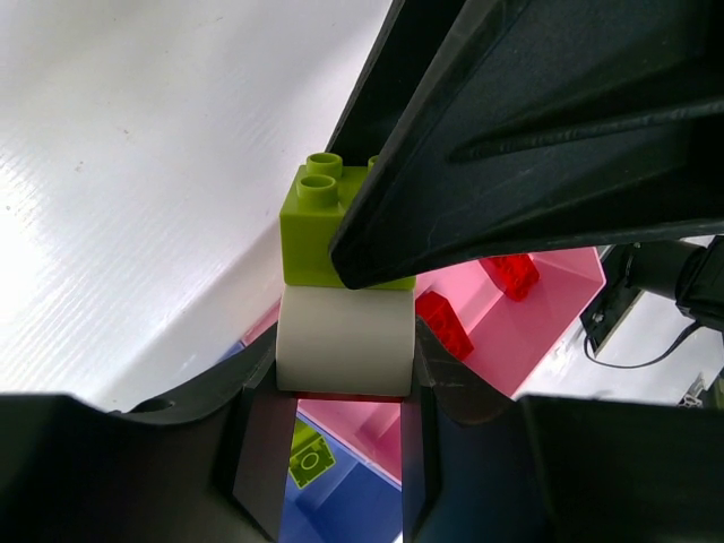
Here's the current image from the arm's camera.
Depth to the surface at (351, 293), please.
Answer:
10.8 centimeters
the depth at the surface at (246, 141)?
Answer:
24.0 centimeters
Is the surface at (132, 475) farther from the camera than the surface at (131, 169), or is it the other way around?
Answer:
the surface at (131, 169)
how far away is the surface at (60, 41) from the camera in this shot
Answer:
18.5 centimeters
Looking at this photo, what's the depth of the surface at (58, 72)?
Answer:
18.8 centimeters
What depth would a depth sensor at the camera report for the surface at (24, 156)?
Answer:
19.1 centimeters
